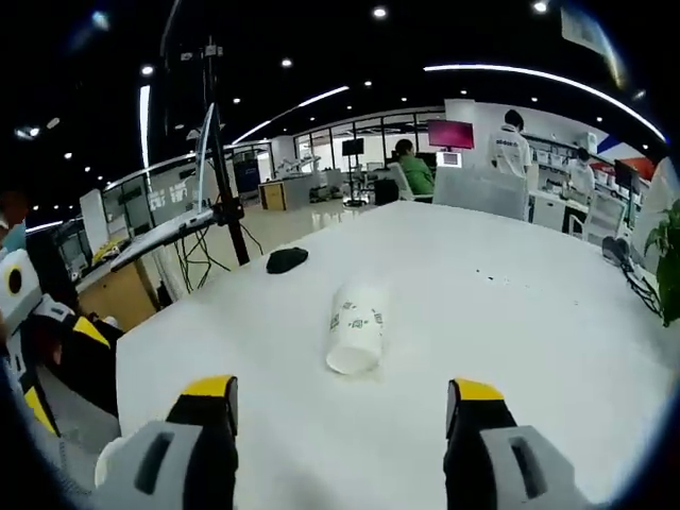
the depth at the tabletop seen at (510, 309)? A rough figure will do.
About 28 centimetres
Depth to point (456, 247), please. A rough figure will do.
About 50 centimetres
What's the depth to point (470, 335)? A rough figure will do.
About 25 centimetres
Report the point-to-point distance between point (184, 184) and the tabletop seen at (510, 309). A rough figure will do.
About 618 centimetres
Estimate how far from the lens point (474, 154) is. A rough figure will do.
About 334 centimetres
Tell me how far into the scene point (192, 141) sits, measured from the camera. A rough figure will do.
About 392 centimetres
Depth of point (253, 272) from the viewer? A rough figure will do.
About 49 centimetres
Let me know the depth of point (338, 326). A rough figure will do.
About 22 centimetres
